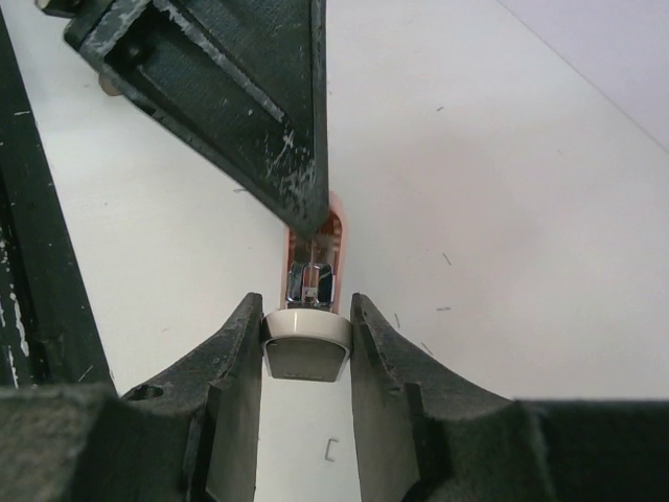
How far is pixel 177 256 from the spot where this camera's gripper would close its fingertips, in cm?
21.6

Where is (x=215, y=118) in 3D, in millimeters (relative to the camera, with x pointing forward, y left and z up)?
(128, 34, 38)

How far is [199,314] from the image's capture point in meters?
0.314

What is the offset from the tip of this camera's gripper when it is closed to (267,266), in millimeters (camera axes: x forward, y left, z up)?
(200, 44, 5)

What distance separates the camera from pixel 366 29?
1.938 ft

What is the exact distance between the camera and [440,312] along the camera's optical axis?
367 mm

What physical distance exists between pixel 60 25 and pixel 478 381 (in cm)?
52.3

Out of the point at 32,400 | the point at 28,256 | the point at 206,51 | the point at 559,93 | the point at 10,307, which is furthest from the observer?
the point at 559,93

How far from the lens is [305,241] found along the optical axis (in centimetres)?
14.2

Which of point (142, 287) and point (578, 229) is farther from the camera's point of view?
point (578, 229)

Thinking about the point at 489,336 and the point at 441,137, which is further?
the point at 441,137

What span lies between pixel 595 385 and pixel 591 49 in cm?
50.8

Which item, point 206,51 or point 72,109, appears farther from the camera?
point 72,109

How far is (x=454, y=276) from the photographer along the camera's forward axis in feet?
1.285

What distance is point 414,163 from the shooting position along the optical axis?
1.517 feet

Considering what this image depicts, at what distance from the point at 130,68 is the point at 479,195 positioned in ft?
1.303

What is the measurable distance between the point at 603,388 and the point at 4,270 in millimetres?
455

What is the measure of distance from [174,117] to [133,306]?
0.217m

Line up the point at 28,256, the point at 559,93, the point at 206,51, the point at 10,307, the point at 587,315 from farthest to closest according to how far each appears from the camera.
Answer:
the point at 559,93 > the point at 587,315 > the point at 28,256 > the point at 10,307 > the point at 206,51

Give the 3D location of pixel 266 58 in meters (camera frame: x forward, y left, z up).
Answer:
(0.123, 0.019, 0.053)

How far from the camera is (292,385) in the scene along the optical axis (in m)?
0.077

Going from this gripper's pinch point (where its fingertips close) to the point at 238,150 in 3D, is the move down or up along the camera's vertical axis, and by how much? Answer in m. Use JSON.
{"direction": "up", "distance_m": 0.047}

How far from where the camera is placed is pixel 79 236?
323 mm

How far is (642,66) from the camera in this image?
60.2 cm

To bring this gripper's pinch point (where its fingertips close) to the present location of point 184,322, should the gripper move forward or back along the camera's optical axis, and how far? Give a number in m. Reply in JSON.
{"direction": "forward", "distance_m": 0.158}

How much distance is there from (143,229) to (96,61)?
0.248 metres

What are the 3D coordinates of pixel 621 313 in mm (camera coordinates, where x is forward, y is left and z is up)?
(416, -260, -57)
